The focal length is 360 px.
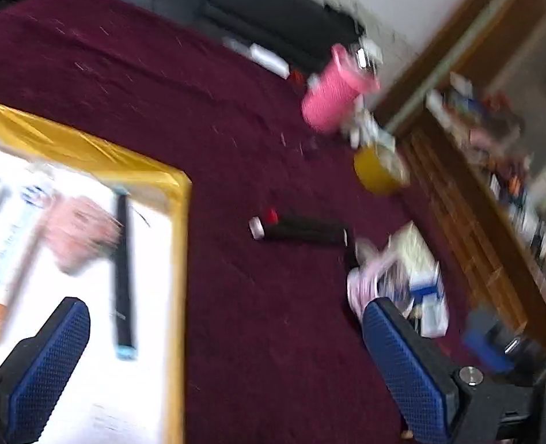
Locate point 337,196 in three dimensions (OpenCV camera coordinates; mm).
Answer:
(97, -38, 524)

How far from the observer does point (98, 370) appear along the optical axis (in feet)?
0.628

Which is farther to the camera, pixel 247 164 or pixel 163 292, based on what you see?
pixel 247 164

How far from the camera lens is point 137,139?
34.9cm

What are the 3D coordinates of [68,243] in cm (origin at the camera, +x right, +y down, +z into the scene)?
(-13.8, 1.6, 21.3)

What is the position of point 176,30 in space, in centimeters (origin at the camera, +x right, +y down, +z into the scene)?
(-17.4, -36.0, 57.9)

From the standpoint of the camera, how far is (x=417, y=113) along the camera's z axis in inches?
60.01

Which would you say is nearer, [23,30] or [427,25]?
[23,30]

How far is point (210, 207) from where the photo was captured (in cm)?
35.1

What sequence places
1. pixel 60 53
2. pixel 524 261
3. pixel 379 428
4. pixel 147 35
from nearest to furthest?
pixel 379 428 < pixel 60 53 < pixel 147 35 < pixel 524 261

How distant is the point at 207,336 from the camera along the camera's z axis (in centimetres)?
26.1

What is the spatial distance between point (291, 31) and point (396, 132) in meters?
0.692

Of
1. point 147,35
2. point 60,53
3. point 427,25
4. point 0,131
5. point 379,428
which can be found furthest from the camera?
point 427,25

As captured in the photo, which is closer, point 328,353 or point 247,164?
point 328,353

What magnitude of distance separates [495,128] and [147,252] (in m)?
1.612

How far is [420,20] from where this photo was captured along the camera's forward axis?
1.654 m

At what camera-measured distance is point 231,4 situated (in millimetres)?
1269

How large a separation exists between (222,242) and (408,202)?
0.474 meters

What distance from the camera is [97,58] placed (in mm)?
391

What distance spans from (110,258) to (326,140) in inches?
18.98

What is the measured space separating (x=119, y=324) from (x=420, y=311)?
1.089ft

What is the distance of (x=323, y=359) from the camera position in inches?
12.38

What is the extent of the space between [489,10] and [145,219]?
1843 millimetres
